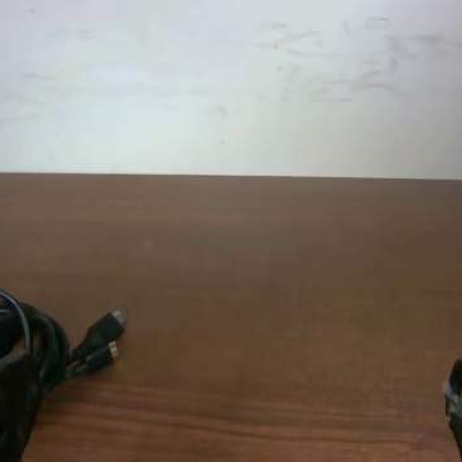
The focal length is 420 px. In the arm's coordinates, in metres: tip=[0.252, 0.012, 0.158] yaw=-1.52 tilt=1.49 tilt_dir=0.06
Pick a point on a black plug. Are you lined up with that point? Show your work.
Black plug: pixel (105, 331)
Where the gripper would land if lowered vertically: below the picture
Offset right in the picture ≈ -0.117 m
Offset up in the picture ≈ 0.181 m
Picture right, in the arm's axes = (cos(yaw), sin(yaw)) = (cos(-1.52), sin(-1.52)) = (0.051, -0.999)
Picture up, in the arm's axes = (-sin(yaw), cos(yaw)) = (0.999, 0.051)
Move = offset right * picture right + offset up * picture up = -0.117 * (0.051, -0.999) + 0.181 * (0.999, 0.051) = (0.175, 0.126) m
Target = tip + move = (0.252, 0.012) + (0.175, 0.126) = (0.427, 0.138) m
Distance to move = sqrt(0.175^2 + 0.126^2) = 0.216 m
Lined up (within 0.02 m)? 0.216 >= 0.02, so no
